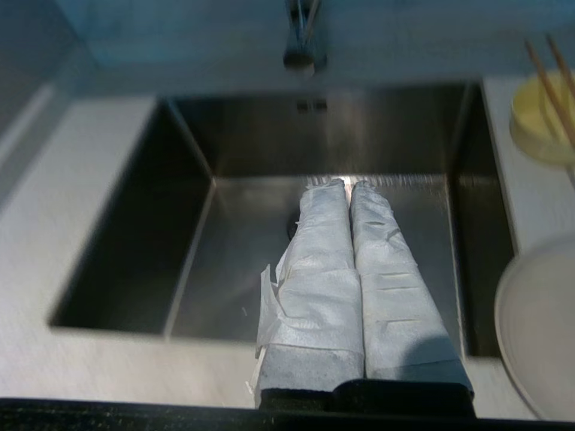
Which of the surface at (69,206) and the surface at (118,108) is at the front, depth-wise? The surface at (69,206).
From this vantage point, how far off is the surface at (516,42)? Approx. 21.9 in.
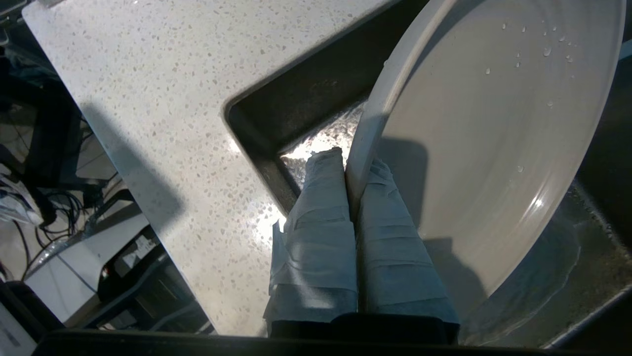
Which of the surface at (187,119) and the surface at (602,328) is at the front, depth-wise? The surface at (187,119).
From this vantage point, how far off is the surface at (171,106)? Approx. 11.7 in.
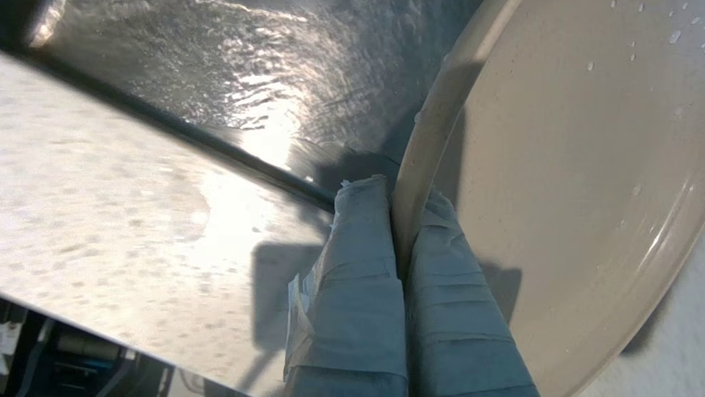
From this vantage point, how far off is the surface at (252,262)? Approx. 9.5 in.
